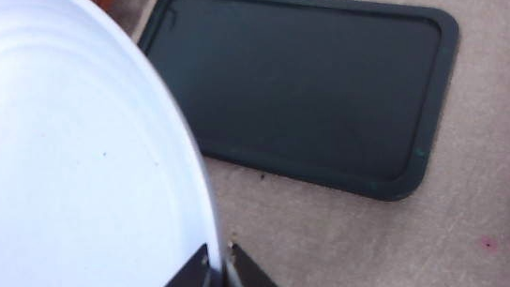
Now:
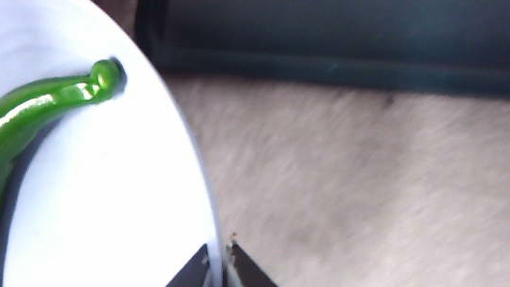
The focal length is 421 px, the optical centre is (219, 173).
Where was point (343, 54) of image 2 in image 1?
[243, 145]
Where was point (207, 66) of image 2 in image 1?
hidden
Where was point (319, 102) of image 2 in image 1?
[224, 170]
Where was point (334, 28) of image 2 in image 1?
[240, 129]
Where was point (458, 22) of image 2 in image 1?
[305, 140]
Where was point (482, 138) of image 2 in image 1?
[310, 204]
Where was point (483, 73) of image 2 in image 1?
[313, 168]
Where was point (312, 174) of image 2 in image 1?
hidden
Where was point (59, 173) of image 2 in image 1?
[59, 164]
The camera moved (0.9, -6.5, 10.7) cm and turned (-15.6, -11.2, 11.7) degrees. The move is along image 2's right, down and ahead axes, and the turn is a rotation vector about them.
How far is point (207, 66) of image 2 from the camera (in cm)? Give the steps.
In image 1: hidden, so can't triangulate
Depth by eye ≈ 24.3 cm
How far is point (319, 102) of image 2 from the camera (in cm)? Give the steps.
In image 1: (224, 170)
Lens distortion: small
Without the rotation = (224, 170) rotated by (15.6, 11.2, -11.7) degrees = (296, 41)
Shift in y = 41 - 102 = -61 px
Pixels from centre = 41 - 173 = -132 px
Depth = (focal length * move down - pixels from centre * move ahead) / shift = (421 * (-6.5) - (-132) * 10.7) / (-61) = (-2736.5 - (-1412.4)) / (-61) = -1324.1 / (-61) = 21.7 cm
